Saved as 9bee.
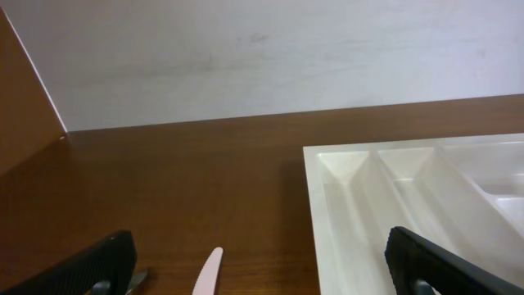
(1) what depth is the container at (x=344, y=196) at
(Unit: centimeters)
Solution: 35.7 cm.
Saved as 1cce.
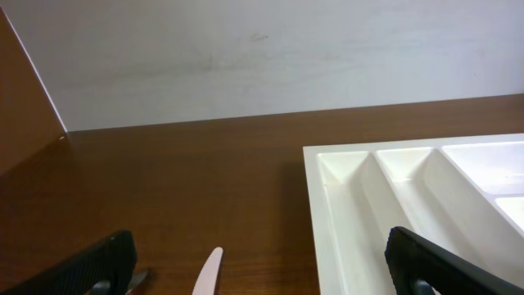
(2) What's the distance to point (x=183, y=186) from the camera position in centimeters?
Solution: 41.2 cm.
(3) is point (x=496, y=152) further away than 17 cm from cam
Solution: Yes.
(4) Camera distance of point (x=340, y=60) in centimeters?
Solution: 55.8 cm.
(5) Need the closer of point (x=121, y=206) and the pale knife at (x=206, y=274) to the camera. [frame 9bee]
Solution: The pale knife at (x=206, y=274).
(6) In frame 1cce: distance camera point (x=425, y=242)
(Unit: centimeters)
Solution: 7.9 cm.
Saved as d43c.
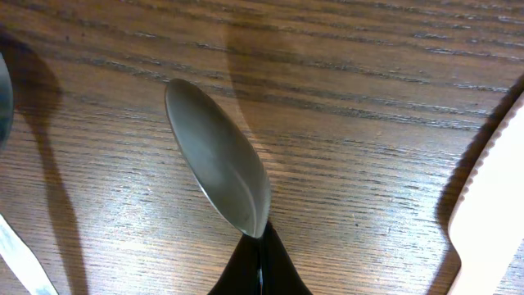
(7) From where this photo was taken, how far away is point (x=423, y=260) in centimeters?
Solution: 9.5 cm.
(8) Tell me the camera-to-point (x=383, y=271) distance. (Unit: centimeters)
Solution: 9.9 cm.
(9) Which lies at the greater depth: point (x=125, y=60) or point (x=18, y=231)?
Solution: Point (x=18, y=231).
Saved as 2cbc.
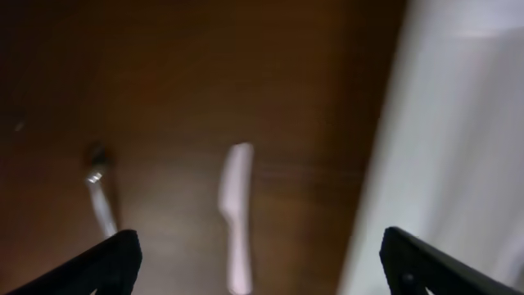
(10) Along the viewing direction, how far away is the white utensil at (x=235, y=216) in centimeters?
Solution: 26.9 cm.
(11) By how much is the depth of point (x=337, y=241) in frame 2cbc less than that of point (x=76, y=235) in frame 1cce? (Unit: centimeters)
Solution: 9.6 cm.
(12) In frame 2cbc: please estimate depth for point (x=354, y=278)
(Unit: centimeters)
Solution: 25.7 cm.
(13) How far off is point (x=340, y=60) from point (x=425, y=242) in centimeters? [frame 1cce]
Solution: 53.7 cm.
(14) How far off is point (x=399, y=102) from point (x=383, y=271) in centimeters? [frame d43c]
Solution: 6.4 cm.
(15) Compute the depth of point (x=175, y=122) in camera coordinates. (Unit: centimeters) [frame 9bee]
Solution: 63.8 cm.
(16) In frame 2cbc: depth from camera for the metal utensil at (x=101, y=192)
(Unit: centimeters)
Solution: 30.5 cm.
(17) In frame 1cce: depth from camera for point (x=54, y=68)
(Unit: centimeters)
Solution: 58.5 cm.
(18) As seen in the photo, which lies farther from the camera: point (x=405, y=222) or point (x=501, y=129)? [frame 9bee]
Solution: Point (x=501, y=129).
